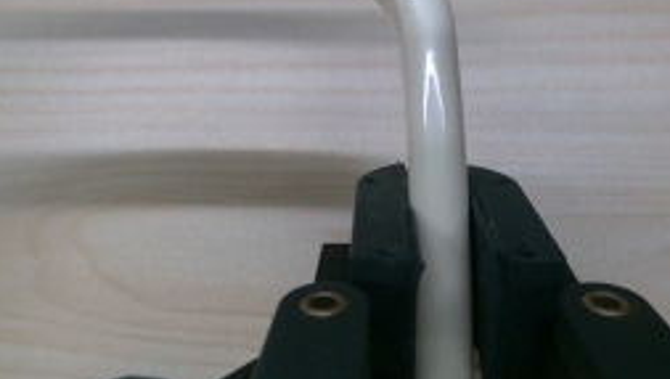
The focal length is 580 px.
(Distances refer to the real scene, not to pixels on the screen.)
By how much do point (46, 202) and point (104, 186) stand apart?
1.7 cm

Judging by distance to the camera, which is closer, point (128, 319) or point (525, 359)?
point (525, 359)

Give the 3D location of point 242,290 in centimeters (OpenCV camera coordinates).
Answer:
(-2.4, 2.6, 15.4)

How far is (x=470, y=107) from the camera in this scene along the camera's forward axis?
0.163 meters

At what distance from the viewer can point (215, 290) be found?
0.509 feet

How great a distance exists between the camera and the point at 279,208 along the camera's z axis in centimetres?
16.0

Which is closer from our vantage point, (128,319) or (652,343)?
(652,343)

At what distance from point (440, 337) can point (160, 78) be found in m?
0.129

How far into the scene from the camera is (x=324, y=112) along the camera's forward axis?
16.8cm

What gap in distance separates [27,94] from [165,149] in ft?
0.162

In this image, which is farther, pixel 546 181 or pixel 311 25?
pixel 311 25

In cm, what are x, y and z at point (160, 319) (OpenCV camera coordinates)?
(-4.5, 3.4, 15.4)

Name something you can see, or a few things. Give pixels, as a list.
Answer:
- white ring (438,123)

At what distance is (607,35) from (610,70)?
12mm

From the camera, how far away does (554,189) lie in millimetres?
152

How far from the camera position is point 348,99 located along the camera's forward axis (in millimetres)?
168

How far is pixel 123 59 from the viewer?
0.598 ft

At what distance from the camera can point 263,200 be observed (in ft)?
0.530
